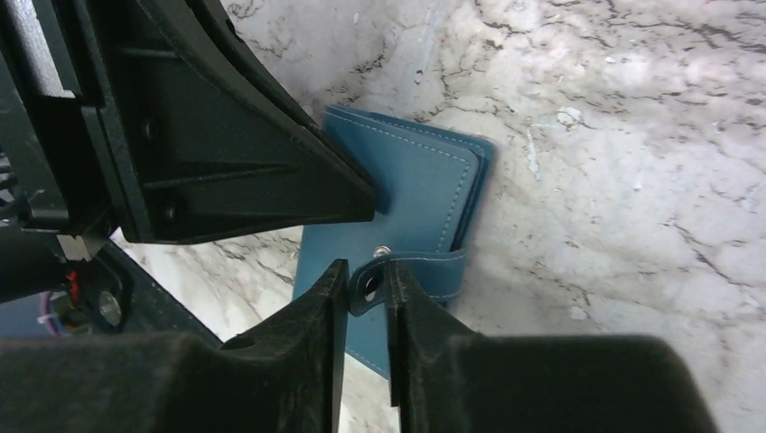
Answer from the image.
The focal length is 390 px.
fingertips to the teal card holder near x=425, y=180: 4.0 cm
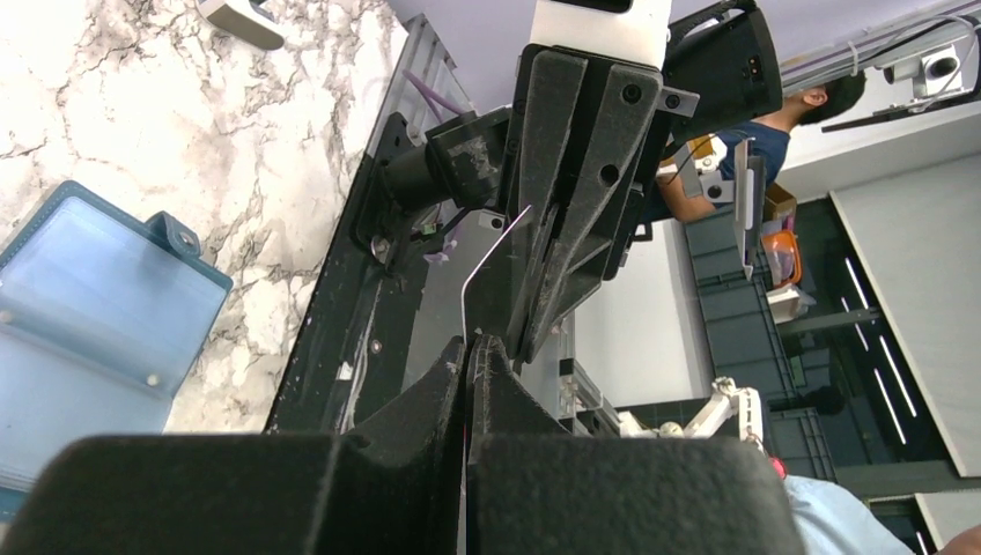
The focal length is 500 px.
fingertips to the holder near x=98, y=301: 22.7 cm
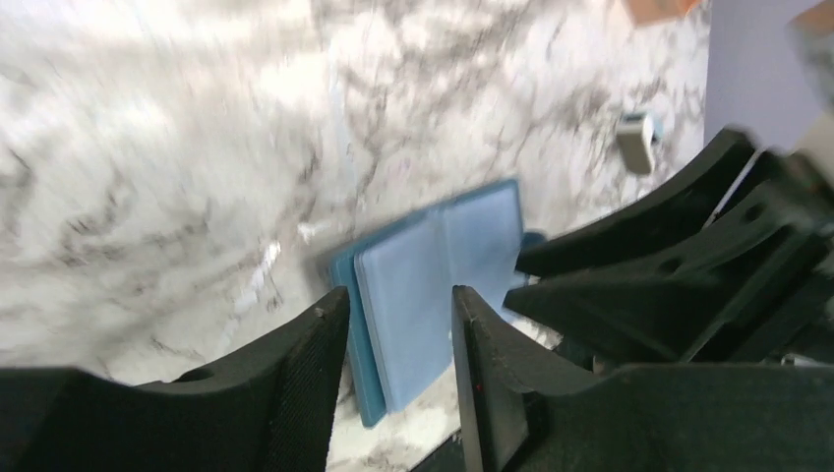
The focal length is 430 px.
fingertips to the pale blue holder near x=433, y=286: 10.2 cm
